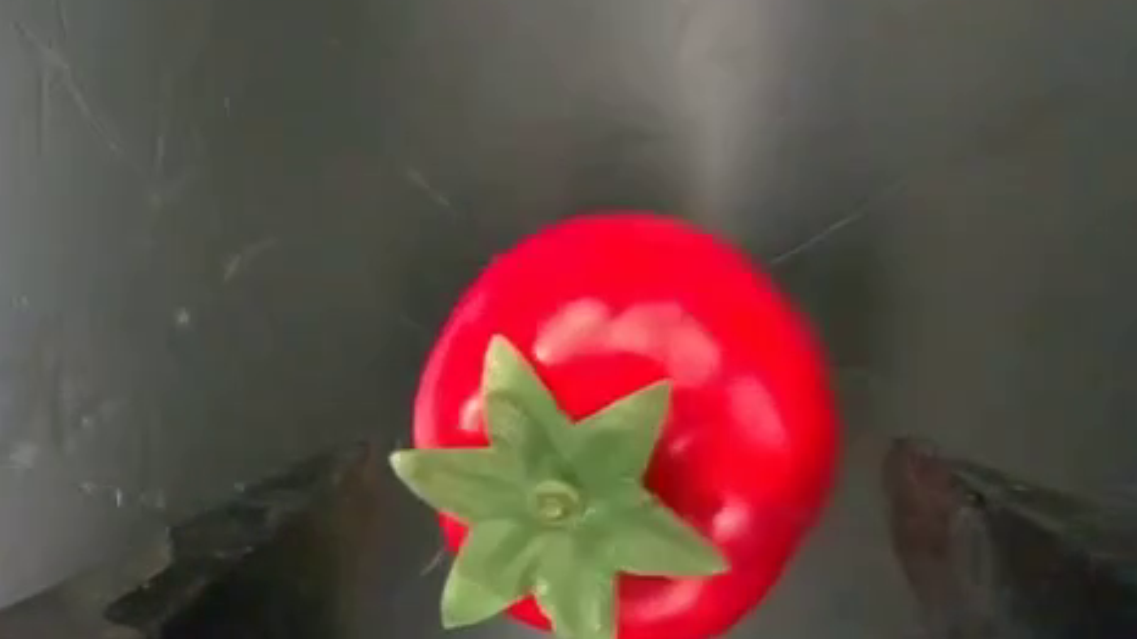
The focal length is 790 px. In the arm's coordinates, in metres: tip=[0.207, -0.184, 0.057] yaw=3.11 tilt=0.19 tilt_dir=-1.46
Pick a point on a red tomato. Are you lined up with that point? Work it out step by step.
Red tomato: pixel (625, 430)
Where the gripper would land: (636, 466)
Offset right in the picture ≈ -0.002 m
Offset up in the picture ≈ 0.007 m
Picture right, in the arm's axes = (cos(yaw), sin(yaw)) = (cos(3.11), sin(3.11)) = (-1.000, 0.032)
Picture up, in the arm's axes = (-sin(yaw), cos(yaw)) = (-0.032, -1.000)
Move = offset right × picture right + offset up × picture up = -0.002 × (-1.000, 0.032) + 0.007 × (-0.032, -1.000) = (0.002, -0.007) m
Target = tip + move = (0.207, -0.184) + (0.002, -0.007) = (0.209, -0.191) m
Distance to move = √(0.002² + (-0.007)²) = 0.007 m
Lined up (within 0.02 m)? 0.007 < 0.02, so yes
